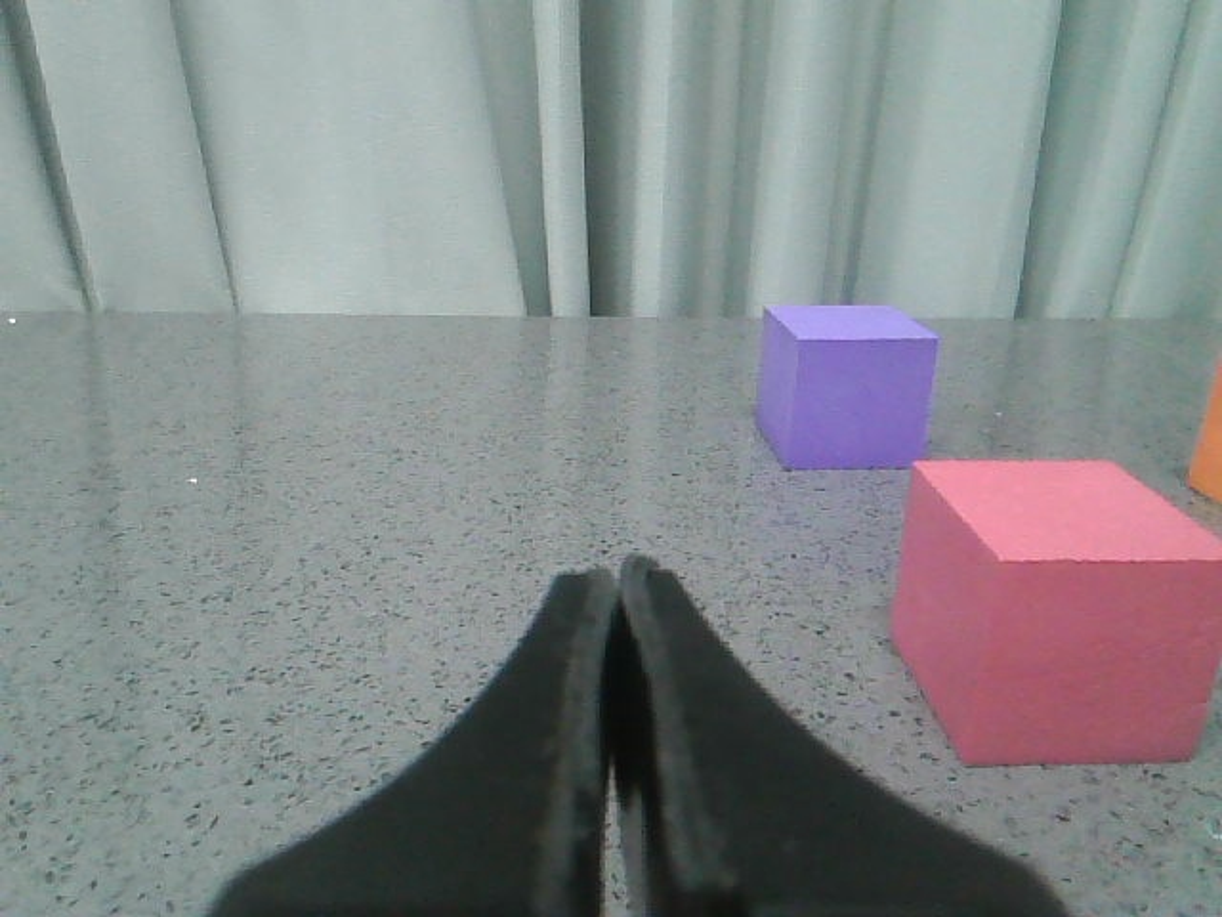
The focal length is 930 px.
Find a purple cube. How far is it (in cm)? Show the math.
Location: (846, 371)
Edge pixels: (758, 386), (930, 386)
Apparent span = 930 - 758 = 172 px
Real span ≈ 7.9 cm
Distance = focal length · real span / apparent span = 930 · 7.9 / 172 = 42.7 cm
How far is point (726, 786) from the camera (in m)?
0.07
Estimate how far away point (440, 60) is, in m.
0.59
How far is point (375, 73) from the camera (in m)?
0.60
